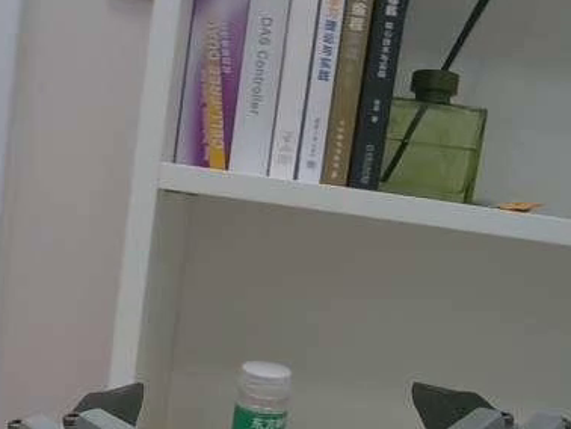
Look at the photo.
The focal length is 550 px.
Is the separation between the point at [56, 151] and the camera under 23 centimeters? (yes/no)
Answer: No
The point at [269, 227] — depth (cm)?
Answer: About 56.8 centimeters
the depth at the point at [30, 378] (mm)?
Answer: About 562 millimeters
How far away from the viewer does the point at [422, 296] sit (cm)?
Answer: About 58.2 centimeters
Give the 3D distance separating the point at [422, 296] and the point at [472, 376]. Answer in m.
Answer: About 0.102 meters
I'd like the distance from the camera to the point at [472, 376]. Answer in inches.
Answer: About 23.2 inches
